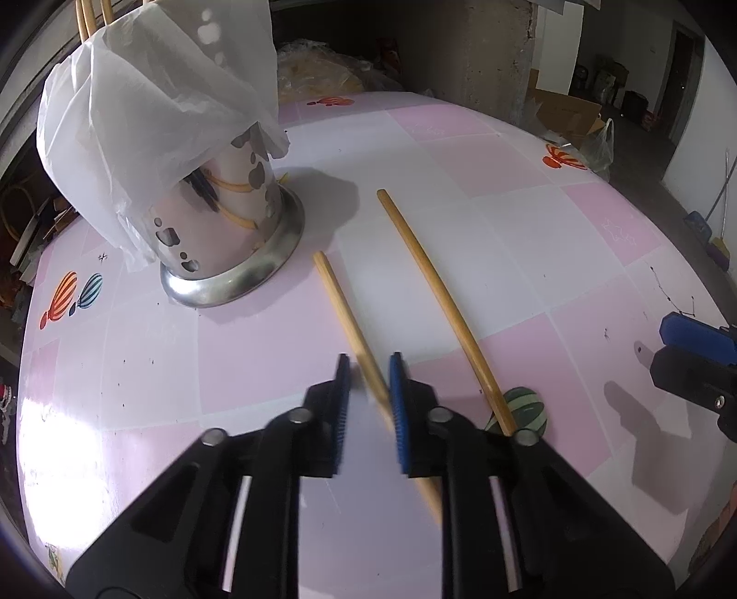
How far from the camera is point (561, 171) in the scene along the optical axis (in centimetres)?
21.6

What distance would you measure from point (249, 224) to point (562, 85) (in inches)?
56.76

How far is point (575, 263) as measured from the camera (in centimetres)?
15.6

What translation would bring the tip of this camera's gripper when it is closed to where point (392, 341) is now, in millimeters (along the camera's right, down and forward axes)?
(11, -11, 6)

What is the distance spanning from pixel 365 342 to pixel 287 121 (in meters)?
0.284

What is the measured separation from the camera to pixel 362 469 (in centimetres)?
10.5

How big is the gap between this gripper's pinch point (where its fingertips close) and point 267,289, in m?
0.075

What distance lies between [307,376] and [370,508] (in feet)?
0.226

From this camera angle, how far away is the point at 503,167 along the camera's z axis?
0.701 feet

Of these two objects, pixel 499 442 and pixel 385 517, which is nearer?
pixel 499 442

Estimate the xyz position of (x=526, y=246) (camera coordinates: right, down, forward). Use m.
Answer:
(0.103, -0.031, 0.165)

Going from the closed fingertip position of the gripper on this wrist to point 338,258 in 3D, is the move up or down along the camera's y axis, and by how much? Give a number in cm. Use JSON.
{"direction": "up", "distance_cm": 5.5}

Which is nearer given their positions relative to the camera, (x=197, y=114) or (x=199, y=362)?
(x=197, y=114)

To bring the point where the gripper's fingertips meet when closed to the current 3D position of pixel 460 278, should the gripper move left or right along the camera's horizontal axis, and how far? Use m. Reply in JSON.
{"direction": "right", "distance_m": 0.051}

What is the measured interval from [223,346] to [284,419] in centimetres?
8.4

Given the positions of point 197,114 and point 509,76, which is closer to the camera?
point 197,114

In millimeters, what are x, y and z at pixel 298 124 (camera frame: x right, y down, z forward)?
(-82, -191, 272)

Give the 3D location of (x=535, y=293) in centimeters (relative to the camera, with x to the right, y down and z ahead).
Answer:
(9.6, 0.0, 14.6)

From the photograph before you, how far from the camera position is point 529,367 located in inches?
4.87

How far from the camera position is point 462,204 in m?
0.188

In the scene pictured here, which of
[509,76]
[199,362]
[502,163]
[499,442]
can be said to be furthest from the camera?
[509,76]

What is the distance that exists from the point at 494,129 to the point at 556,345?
0.253 m

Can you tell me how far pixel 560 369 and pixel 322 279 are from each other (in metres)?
0.141

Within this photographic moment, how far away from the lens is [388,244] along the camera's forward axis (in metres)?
0.170

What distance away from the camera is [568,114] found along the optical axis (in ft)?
1.841

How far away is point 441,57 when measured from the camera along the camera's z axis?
0.313 metres

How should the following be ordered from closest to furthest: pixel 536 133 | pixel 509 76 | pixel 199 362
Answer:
pixel 199 362 → pixel 509 76 → pixel 536 133
